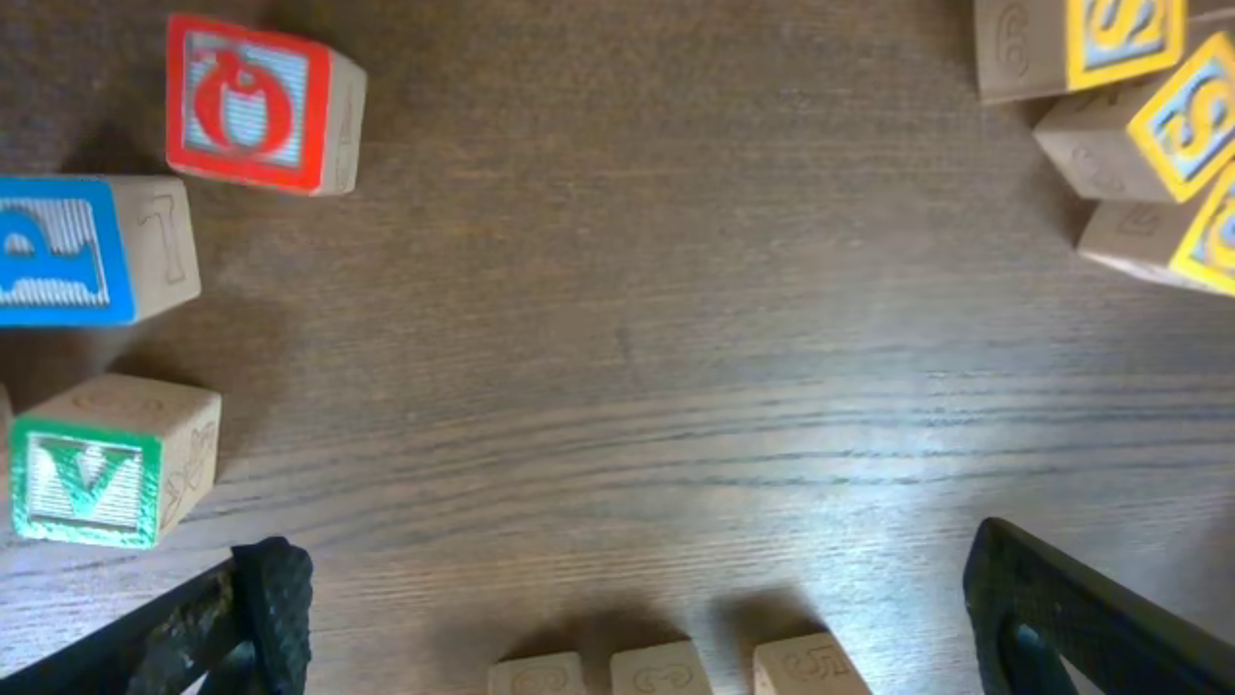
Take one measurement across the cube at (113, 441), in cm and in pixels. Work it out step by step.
True size ~ 4.1 cm
Endpoints: (104, 543), (120, 378)
Size in the image = sqrt((120 - 104)**2 + (543 - 378)**2) = 166 px
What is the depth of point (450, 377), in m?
0.18
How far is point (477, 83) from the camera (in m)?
0.16
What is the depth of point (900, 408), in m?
0.20
